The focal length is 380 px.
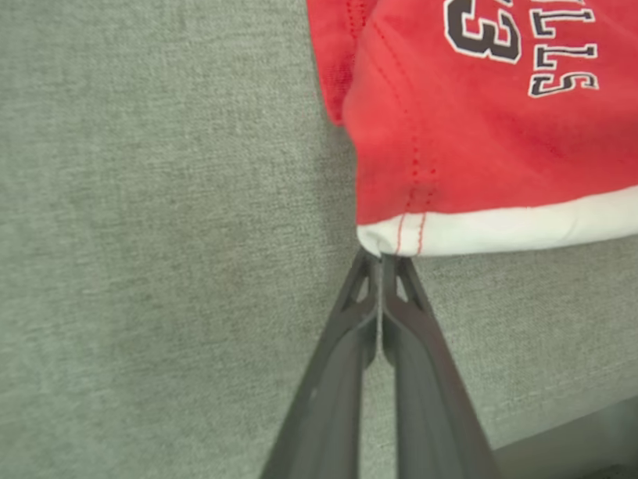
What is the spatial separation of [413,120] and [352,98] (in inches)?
0.70

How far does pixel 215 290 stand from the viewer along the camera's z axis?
0.105 m

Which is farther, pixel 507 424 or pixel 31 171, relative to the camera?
pixel 507 424

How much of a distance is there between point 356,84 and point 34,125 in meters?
0.081

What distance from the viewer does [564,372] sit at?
123 millimetres

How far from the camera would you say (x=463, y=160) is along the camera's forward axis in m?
0.093

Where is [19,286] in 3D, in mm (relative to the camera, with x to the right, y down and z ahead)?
(-71, 11, 100)

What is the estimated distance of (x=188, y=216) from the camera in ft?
0.340

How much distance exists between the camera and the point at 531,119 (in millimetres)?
103

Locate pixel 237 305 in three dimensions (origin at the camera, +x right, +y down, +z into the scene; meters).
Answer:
(-0.021, 0.017, 0.105)

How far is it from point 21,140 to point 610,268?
178 mm

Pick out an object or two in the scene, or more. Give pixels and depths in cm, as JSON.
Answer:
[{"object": "garment", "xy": [580, 138], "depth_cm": 10.4}]

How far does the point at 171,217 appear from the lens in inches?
4.06

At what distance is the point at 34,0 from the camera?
0.104 metres

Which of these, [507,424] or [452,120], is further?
[507,424]

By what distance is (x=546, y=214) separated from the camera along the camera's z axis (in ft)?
0.334

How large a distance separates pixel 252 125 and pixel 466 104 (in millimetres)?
59
